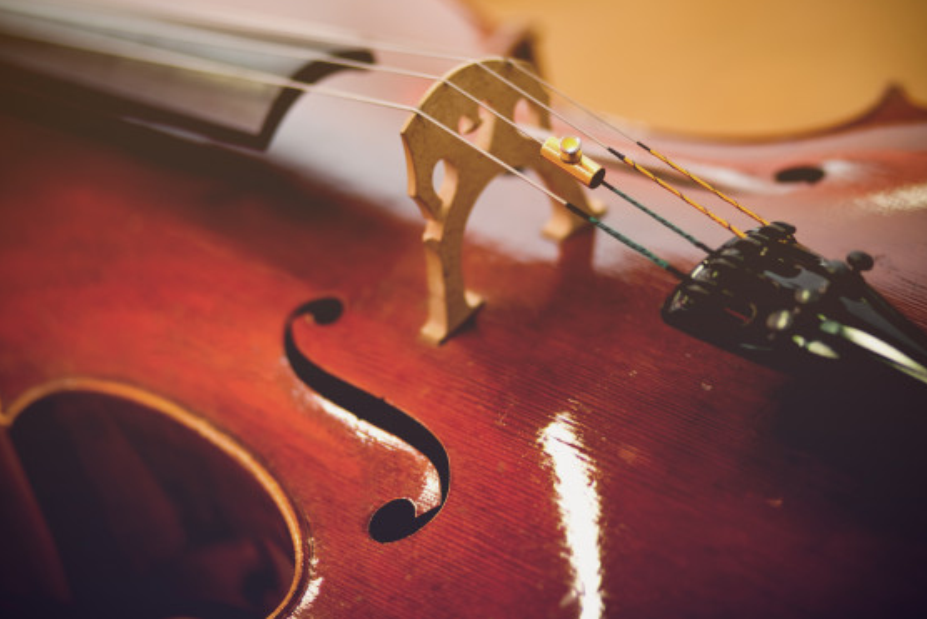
I'm wondering how far the spot at 320,161 is from the f-hole curve at 375,416.
About 5.4 inches, straight-line.

What is the distance between the spot at 807,319 and the spot at 747,377, measured point to point?
It's about 1.1 inches.

Give the depth of the f-hole curve at 375,416 relative to the camera.
Maybe 9.0 inches.

Find the distance between the spot at 807,319 and the camera.
I'd say 7.1 inches.

the depth at the spot at 357,399?
Around 9.2 inches.

I'd like the distance from the camera to the spot at 747,377.
7.9 inches, roughly.

Guess how far the spot at 320,161 is from the lens.
I'd estimate 12.7 inches.

